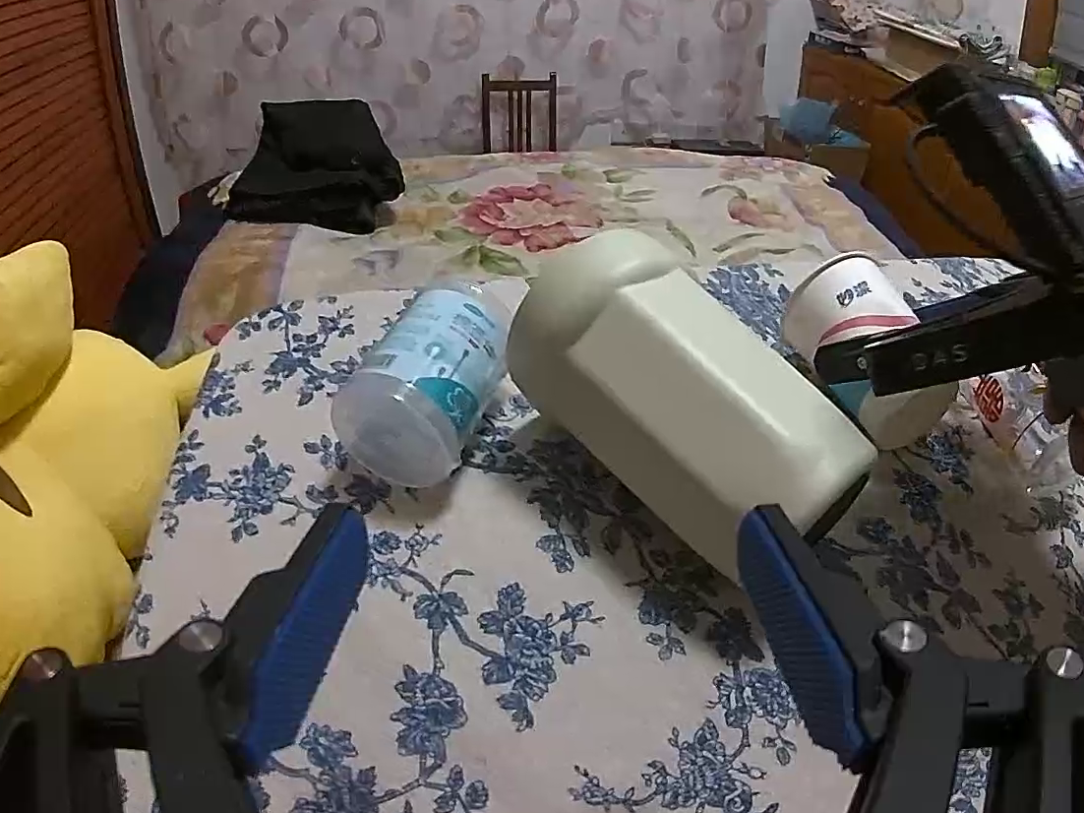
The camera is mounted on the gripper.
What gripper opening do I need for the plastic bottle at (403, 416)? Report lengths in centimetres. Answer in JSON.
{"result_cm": 5.1}
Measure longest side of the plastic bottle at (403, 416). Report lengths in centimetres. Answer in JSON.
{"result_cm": 9.3}
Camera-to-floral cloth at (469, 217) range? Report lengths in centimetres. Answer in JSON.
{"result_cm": 110.6}
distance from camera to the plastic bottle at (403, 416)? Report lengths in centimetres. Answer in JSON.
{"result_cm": 22.2}
